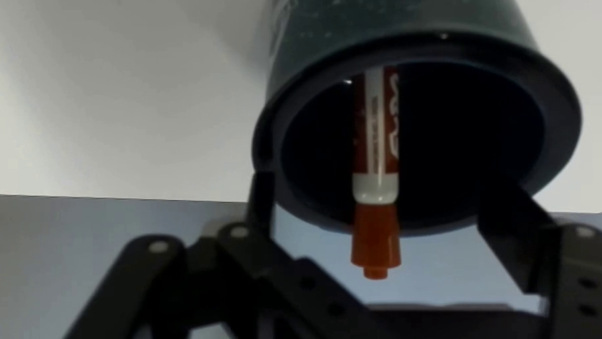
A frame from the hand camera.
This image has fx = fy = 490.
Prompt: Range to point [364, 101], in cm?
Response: Estimated at 16.9 cm.

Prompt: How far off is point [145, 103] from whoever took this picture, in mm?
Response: About 259 mm.

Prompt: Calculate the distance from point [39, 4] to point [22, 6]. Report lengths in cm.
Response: Looks like 0.8 cm.

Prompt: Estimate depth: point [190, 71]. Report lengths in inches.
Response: 9.5 in, roughly.

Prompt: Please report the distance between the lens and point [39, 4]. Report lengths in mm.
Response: I'd say 211 mm.

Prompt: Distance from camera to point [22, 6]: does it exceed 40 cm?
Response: nope

